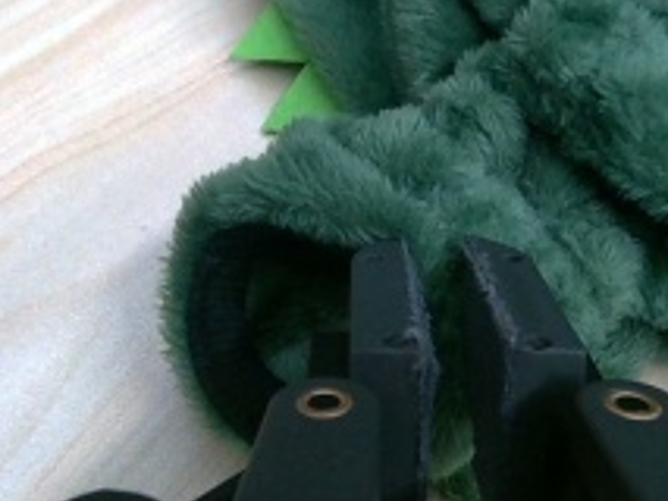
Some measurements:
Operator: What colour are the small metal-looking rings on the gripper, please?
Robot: Brassy gold
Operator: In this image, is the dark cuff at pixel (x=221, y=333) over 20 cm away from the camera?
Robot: nope
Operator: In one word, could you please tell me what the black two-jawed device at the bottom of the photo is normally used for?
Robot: Gripping
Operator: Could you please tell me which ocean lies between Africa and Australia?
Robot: The Indian Ocean
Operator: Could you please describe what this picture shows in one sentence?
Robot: A black two-jawed gripper is positioned over a fuzzy dark green item with bright green felt-like spikes, lying on a pale surface with a wood-grain look.
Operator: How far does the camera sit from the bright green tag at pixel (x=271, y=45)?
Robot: 16.9 cm
